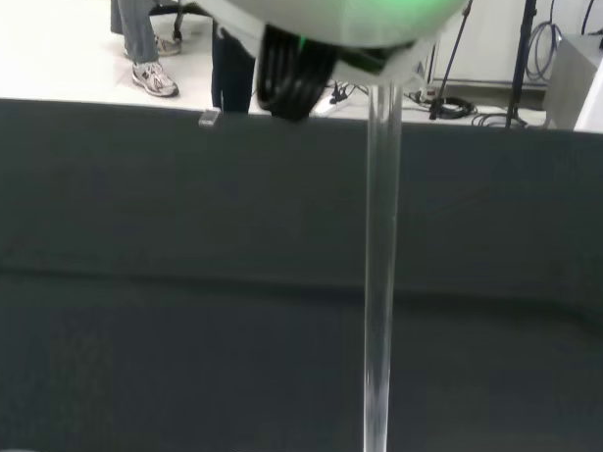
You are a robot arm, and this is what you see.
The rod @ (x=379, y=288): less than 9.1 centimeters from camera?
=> No
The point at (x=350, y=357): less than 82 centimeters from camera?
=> Yes
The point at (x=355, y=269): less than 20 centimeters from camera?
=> No
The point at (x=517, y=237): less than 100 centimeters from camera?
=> Yes
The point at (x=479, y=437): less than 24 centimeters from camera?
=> No
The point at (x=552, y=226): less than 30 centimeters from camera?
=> No
